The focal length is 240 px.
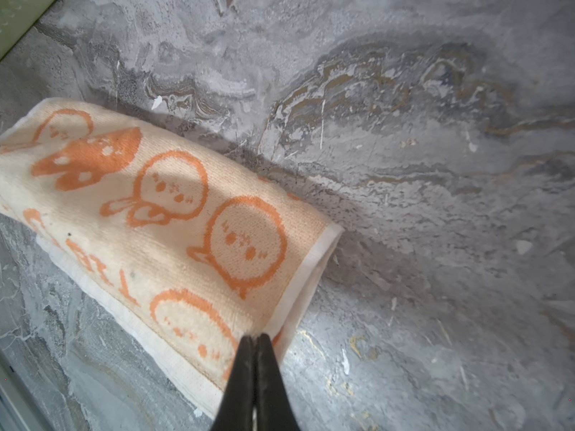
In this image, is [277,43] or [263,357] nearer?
[263,357]

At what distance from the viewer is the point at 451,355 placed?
0.130 m

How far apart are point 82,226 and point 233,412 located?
0.409ft

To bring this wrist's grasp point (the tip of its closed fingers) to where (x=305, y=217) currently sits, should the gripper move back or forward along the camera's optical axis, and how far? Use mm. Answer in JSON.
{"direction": "forward", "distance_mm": 36}

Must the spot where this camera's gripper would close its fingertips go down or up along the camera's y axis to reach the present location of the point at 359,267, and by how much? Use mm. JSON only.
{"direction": "up", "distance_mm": 22}

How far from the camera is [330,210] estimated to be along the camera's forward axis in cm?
14.5

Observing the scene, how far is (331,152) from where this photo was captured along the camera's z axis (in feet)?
0.475

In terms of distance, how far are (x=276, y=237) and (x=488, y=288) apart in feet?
0.330

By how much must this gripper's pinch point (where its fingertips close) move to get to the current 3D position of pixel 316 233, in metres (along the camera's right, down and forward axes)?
(0.028, -0.040, 0.033)

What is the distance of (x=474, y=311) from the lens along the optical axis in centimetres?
12.8

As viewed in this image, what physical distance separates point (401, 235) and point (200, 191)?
115mm

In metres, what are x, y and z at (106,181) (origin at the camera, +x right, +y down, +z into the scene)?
(-0.118, -0.021, 0.142)

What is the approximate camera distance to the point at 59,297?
0.727 ft

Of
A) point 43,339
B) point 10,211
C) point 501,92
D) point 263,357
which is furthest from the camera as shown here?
point 43,339

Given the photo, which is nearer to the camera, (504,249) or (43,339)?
(504,249)

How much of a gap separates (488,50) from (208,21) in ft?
0.549

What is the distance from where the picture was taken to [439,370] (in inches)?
5.18

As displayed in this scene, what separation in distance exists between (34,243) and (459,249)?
381 millimetres

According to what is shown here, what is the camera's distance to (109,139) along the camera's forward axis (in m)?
0.155

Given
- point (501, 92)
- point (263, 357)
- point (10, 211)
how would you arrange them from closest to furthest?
1. point (263, 357)
2. point (501, 92)
3. point (10, 211)

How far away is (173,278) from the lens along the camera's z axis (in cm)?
11.0

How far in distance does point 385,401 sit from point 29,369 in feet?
1.196

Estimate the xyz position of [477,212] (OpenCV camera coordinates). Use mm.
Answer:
(88, -2, 127)

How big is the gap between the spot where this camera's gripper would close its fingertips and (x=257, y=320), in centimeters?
1.5

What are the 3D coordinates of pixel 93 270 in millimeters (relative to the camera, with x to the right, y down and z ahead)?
(-107, 29, 120)

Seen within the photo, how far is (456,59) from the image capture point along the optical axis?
0.420 ft

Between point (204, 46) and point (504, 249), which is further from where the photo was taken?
point (204, 46)
